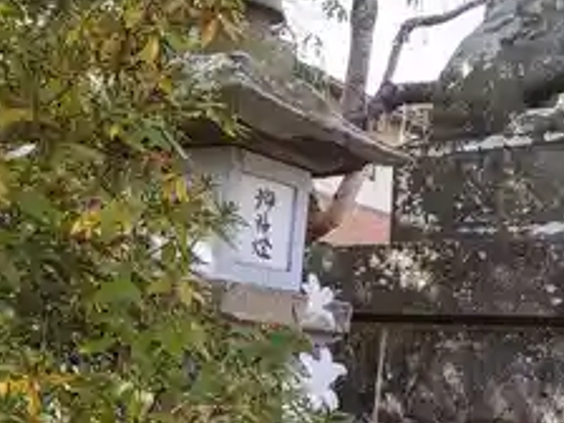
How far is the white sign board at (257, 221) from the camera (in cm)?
221.7
